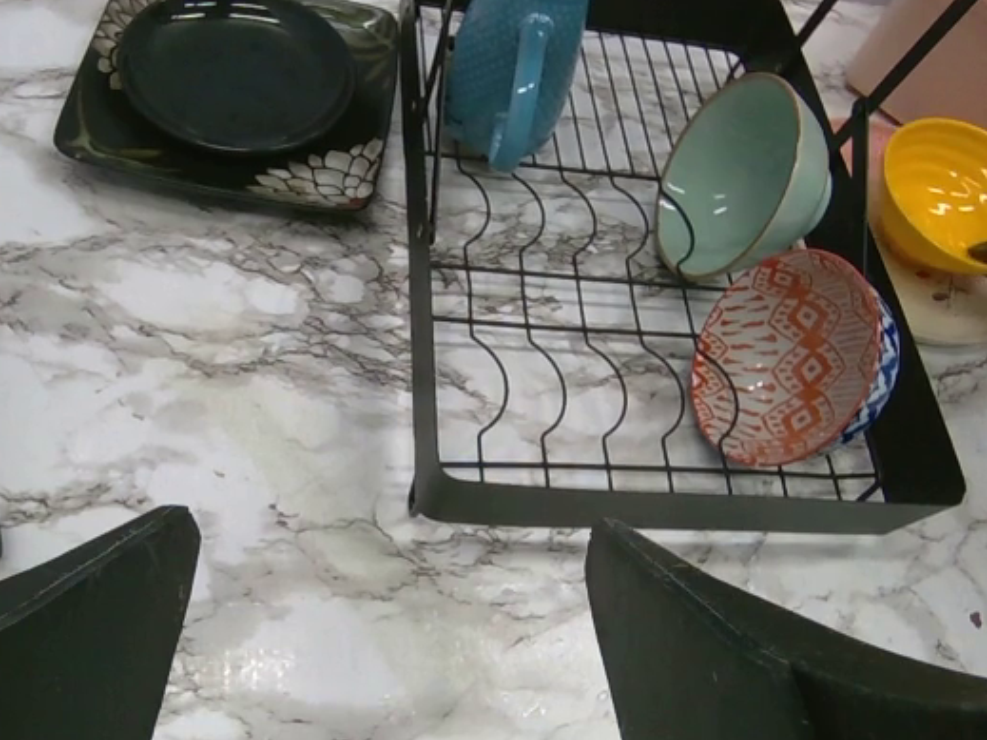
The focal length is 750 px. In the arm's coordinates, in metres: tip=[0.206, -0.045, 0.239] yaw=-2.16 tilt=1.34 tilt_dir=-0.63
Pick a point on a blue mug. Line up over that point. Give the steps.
Blue mug: pixel (522, 27)
Going straight down, the gripper lands at: (310, 699)
Error right in the picture ~ 0.092 m
Error up in the picture ~ 0.337 m
Picture right, in the arm's axes = (cos(yaw), sin(yaw)) = (cos(-2.16), sin(-2.16)) = (-0.556, -0.831)
Picture up, in the arm's axes = (-sin(yaw), cos(yaw)) = (0.831, -0.556)
Move = error right * picture right + error up * picture up = 0.092 * (-0.556, -0.831) + 0.337 * (0.831, -0.556) = (0.229, -0.264) m
Goal = tip + move = (0.206, -0.045) + (0.229, -0.264) = (0.435, -0.309) m
Distance to move = sqrt(0.229**2 + (-0.264)**2) = 0.349 m
Lined up before the move (within 0.02 m)? 0.349 >= 0.02, so no
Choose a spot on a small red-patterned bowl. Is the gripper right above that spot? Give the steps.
Small red-patterned bowl: pixel (788, 345)
Going straight down, the gripper lands at: (310, 699)
Error right in the picture ~ 0.266 m
Error up in the picture ~ 0.196 m
Picture right, in the arm's axes = (cos(yaw), sin(yaw)) = (cos(-2.16), sin(-2.16)) = (-0.556, -0.831)
Picture up, in the arm's axes = (-sin(yaw), cos(yaw)) = (0.831, -0.556)
Move = error right * picture right + error up * picture up = 0.266 * (-0.556, -0.831) + 0.196 * (0.831, -0.556) = (0.015, -0.330) m
Goal = tip + move = (0.206, -0.045) + (0.015, -0.330) = (0.221, -0.375) m
Distance to move = sqrt(0.015**2 + (-0.330)**2) = 0.330 m
Lined up (within 0.02 m)? 0.330 >= 0.02, so no
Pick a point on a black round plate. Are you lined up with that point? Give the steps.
Black round plate: pixel (234, 69)
Going straight down, the gripper lands at: (310, 699)
Error right in the picture ~ -0.071 m
Error up in the picture ~ 0.385 m
Picture right, in the arm's axes = (cos(yaw), sin(yaw)) = (cos(-2.16), sin(-2.16)) = (-0.556, -0.831)
Picture up, in the arm's axes = (-sin(yaw), cos(yaw)) = (0.831, -0.556)
Move = error right * picture right + error up * picture up = -0.071 * (-0.556, -0.831) + 0.385 * (0.831, -0.556) = (0.359, -0.155) m
Goal = tip + move = (0.206, -0.045) + (0.359, -0.155) = (0.565, -0.200) m
Distance to move = sqrt(0.359**2 + (-0.155)**2) = 0.391 m
Lined up (within 0.02 m)? 0.391 >= 0.02, so no
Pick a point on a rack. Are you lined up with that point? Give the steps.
Rack: pixel (552, 322)
Going straight down, the gripper lands at: (310, 699)
Error right in the picture ~ 0.140 m
Error up in the picture ~ 0.228 m
Picture right, in the arm's axes = (cos(yaw), sin(yaw)) = (cos(-2.16), sin(-2.16)) = (-0.556, -0.831)
Picture up, in the arm's axes = (-sin(yaw), cos(yaw)) = (0.831, -0.556)
Move = error right * picture right + error up * picture up = 0.140 * (-0.556, -0.831) + 0.228 * (0.831, -0.556) = (0.112, -0.243) m
Goal = tip + move = (0.206, -0.045) + (0.112, -0.243) = (0.318, -0.288) m
Distance to move = sqrt(0.112**2 + (-0.243)**2) = 0.268 m
Lined up (within 0.02 m)? 0.268 >= 0.02, so no
